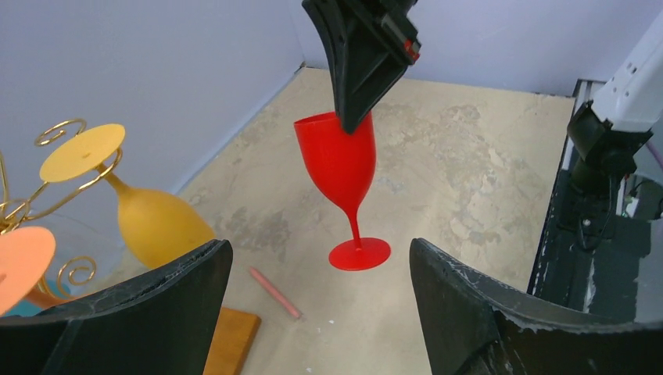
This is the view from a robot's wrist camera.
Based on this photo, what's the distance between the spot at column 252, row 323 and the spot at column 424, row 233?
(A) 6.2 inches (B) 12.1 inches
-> B
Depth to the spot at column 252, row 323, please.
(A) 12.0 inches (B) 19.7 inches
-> B
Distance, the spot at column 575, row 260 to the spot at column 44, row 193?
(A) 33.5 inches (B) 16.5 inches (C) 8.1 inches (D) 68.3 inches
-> A
